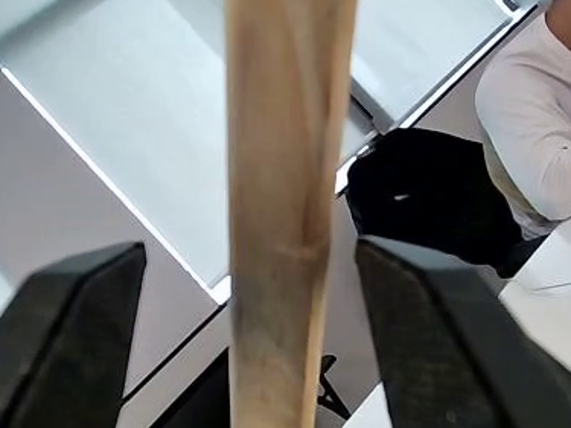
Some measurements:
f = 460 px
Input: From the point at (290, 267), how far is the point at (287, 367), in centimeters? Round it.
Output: 3 cm
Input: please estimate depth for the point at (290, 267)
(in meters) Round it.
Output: 0.09 m
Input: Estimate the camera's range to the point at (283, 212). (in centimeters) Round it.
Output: 9 cm
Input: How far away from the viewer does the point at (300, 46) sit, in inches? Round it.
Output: 3 in
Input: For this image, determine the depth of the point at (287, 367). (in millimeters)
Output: 106 mm
